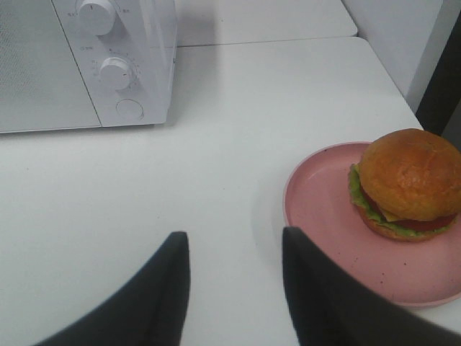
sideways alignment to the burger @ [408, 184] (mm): 172 to the right
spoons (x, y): no spoons in view
